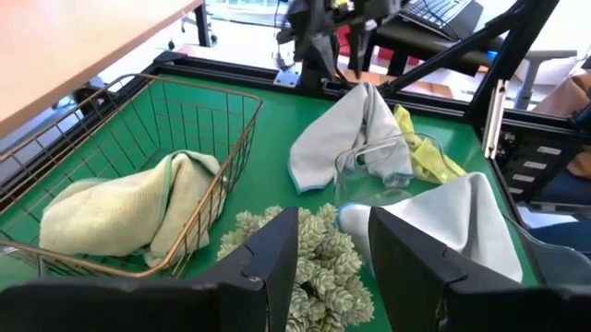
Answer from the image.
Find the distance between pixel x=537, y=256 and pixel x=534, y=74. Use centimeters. That's roughly 116.2 cm.
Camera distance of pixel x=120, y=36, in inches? The depth is 31.7 in.
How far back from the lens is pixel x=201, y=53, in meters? That's 0.776 m.
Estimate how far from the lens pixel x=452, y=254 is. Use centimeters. Maybe 7.0 cm.
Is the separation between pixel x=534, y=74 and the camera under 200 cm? Yes.
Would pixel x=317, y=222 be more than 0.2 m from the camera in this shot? Yes.
